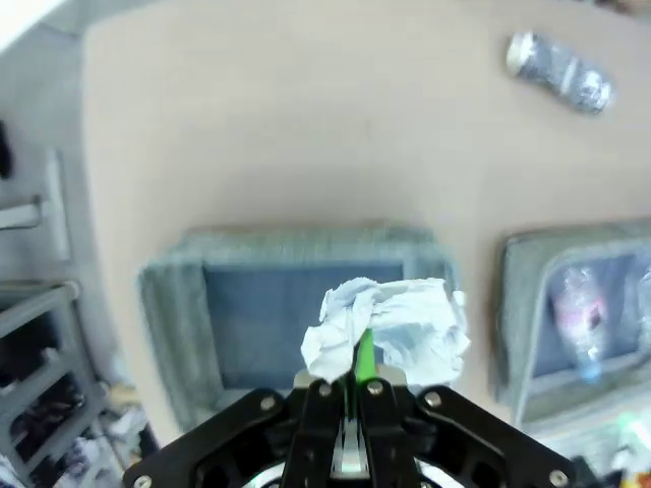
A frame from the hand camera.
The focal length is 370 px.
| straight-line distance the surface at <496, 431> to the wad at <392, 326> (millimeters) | 61 |
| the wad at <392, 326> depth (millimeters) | 139 |
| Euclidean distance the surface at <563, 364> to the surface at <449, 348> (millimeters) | 366 |
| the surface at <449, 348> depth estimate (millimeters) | 139 |
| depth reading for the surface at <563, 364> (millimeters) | 386 |
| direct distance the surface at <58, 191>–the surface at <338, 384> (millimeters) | 1656 |
